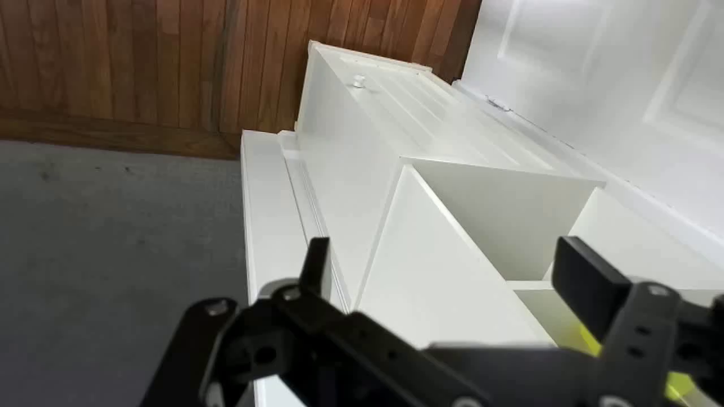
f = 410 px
more distant: point 707,367 or point 407,67 - Point 407,67
distance from camera to point 345,272 - 0.76m
lens-to-point 211,260 distance - 1.60m
camera range to point 548,148 - 1.04m
point-to-point distance point 548,148–point 21,240 - 1.68m
d(point 407,67, point 345,272) - 0.82m
